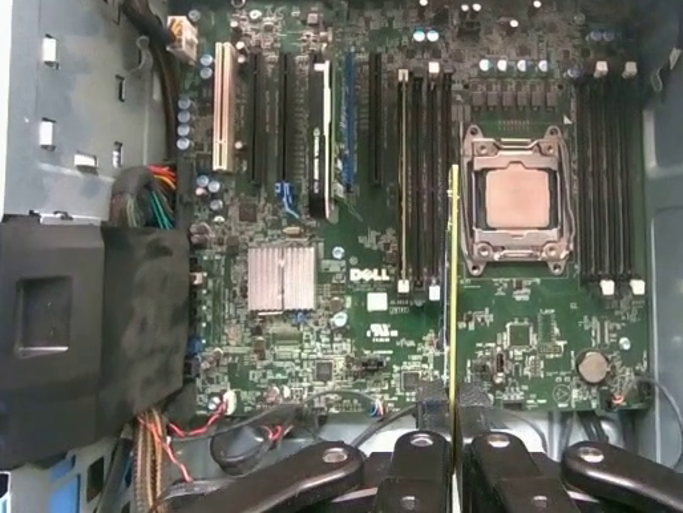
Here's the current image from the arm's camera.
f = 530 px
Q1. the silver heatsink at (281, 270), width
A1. 4.3 cm

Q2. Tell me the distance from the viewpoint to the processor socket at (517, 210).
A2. 35.7 cm

